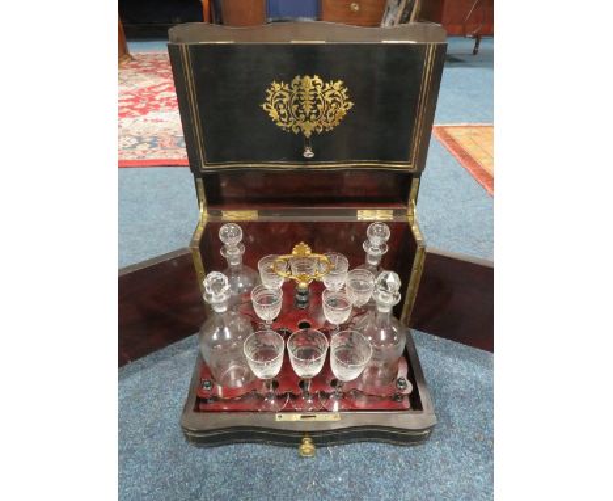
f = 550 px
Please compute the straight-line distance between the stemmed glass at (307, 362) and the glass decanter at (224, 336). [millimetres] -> about 122 mm
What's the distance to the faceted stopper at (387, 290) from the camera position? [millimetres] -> about 679 mm
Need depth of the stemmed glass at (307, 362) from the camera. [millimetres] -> about 680 mm
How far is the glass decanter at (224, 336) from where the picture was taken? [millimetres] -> about 728 mm
